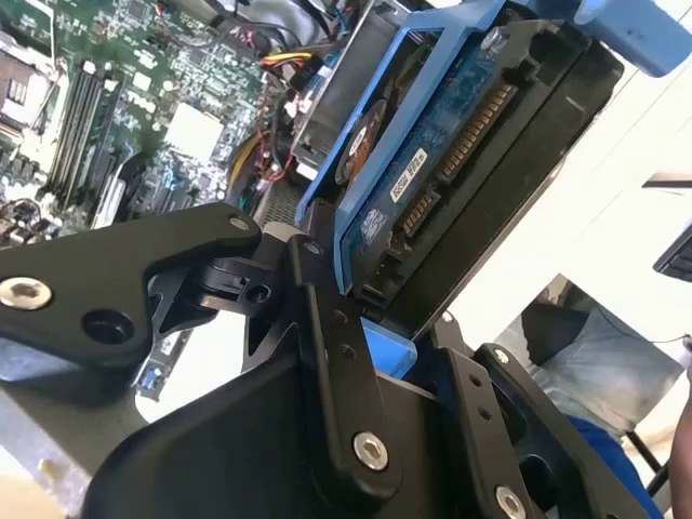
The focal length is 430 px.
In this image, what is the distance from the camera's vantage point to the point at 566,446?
0.09 m

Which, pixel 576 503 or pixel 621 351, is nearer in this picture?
pixel 576 503

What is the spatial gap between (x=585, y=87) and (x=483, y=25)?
3.5 centimetres

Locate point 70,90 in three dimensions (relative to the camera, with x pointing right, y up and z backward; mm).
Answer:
(-259, 159, -403)

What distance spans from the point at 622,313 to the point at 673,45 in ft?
2.48

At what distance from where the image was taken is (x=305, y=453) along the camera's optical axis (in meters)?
0.07

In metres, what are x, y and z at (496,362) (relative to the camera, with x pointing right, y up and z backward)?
(0.041, -0.028, -0.115)

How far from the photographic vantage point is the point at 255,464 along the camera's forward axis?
2.49 inches

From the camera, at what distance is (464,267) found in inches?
4.06

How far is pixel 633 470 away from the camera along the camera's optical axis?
35.00 inches

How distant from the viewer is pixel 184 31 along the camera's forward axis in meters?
0.39

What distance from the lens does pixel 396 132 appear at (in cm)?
12.4

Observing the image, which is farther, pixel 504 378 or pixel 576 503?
pixel 504 378

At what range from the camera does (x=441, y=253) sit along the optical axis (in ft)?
0.34

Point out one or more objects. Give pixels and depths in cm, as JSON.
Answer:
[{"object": "disk", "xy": [465, 130], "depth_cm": 9.6}]

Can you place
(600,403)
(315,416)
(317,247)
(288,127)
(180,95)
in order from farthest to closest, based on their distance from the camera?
(600,403)
(180,95)
(288,127)
(317,247)
(315,416)

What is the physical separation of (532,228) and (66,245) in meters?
0.52

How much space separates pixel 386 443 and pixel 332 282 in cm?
4.5
